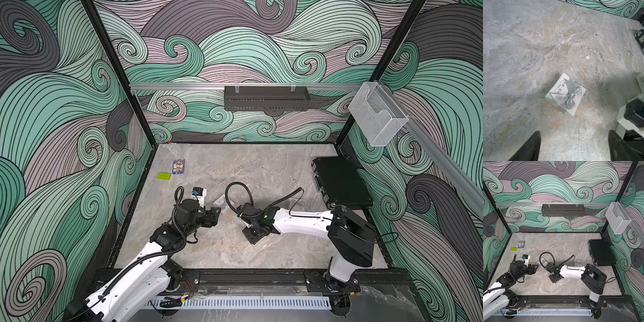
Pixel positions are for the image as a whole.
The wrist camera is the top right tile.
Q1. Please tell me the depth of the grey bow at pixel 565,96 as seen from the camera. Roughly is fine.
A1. 20 cm

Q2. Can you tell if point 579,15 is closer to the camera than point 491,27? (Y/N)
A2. N

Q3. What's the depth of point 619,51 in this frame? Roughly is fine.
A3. 39 cm

